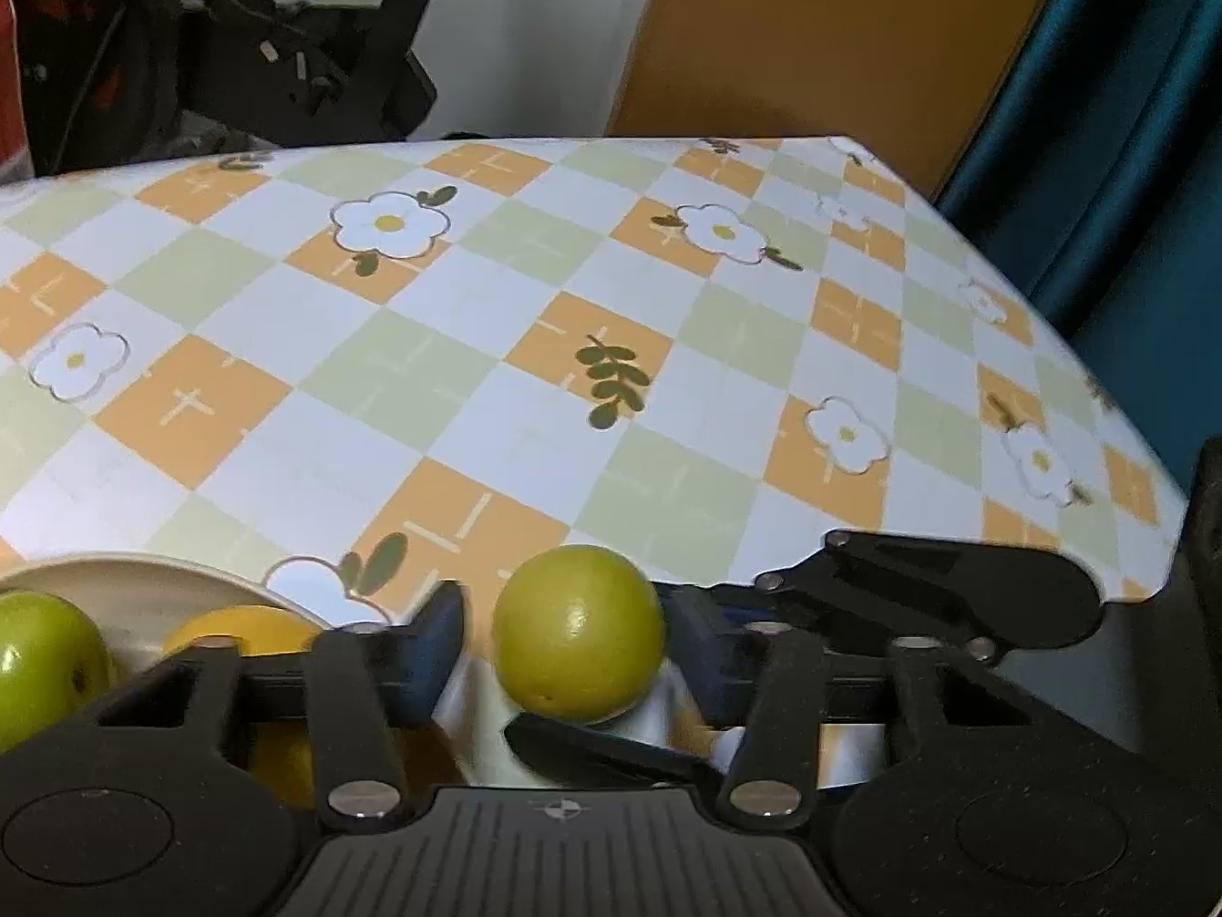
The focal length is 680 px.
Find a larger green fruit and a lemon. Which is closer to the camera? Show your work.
Larger green fruit: at (28, 657), depth ≈ 11.1 cm
Lemon: at (575, 620), depth ≈ 14.8 cm
Comparison: 11.1 < 14.8
Closer: larger green fruit
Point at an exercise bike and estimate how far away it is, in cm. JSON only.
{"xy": [119, 56], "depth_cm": 74.2}
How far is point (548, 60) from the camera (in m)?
1.044
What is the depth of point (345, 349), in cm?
24.9
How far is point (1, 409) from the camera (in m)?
0.191
